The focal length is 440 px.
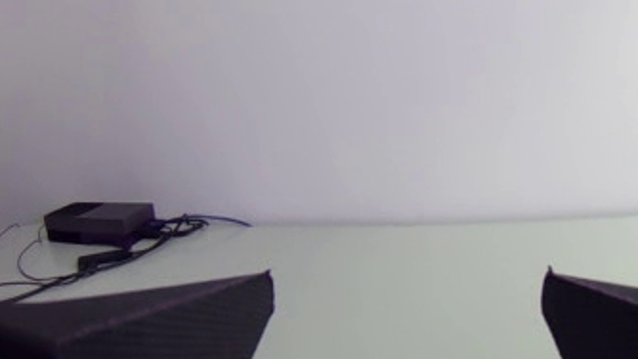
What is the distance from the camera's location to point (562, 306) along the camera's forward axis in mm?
88

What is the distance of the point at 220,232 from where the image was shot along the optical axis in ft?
2.713

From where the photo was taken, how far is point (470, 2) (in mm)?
683

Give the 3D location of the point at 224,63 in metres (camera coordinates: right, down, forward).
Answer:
(-0.186, -0.217, 0.799)

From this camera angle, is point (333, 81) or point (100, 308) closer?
point (100, 308)

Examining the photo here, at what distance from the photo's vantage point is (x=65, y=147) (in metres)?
0.923

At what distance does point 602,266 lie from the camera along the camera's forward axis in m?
0.512

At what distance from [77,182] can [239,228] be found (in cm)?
45.1

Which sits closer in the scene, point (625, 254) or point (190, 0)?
point (625, 254)

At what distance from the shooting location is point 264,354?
42.4cm

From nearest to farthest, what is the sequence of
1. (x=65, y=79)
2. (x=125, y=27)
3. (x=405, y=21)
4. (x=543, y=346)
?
(x=543, y=346), (x=405, y=21), (x=125, y=27), (x=65, y=79)

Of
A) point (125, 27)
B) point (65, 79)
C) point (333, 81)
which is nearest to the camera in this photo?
point (333, 81)

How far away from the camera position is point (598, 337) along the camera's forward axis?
7.0cm

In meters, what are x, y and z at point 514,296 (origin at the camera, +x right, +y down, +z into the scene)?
(0.234, 0.146, 0.478)

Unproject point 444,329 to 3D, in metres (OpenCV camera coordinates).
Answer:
(0.130, 0.163, 0.435)

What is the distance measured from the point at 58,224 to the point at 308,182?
539mm

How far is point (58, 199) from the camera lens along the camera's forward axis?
0.964m

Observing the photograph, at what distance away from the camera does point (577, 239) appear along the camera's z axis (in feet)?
2.042

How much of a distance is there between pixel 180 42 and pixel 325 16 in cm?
29.7

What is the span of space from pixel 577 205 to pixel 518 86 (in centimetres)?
26.1

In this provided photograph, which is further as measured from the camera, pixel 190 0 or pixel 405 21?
pixel 190 0

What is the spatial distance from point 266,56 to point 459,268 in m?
0.501

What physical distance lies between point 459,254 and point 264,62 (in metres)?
0.483
